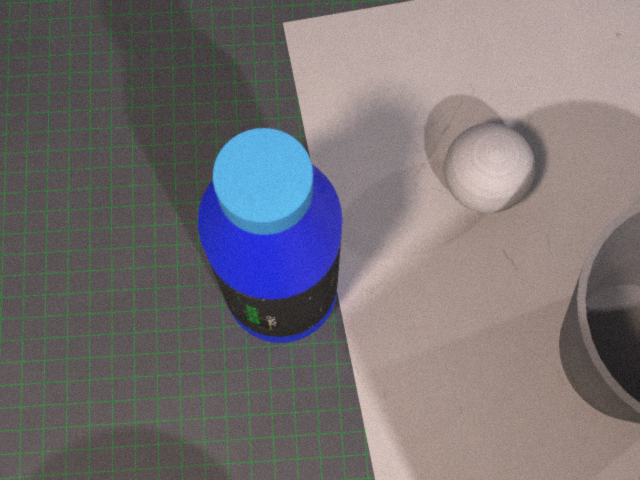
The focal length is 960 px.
the ball at <489, 168> depth (from camera): 41 cm.
true distance the ball at <489, 168> to the bottle at <272, 235>: 14 cm.
the bottle at <272, 235> distance from viewpoint: 30 cm.
point <506, 158> / point <627, 446> distance: 13 cm.
which nearer point <531, 13> vs point <246, 186>: Point <246, 186>.
point <236, 470> distance from viewpoint: 41 cm.
measured depth of point <601, 337>: 42 cm.
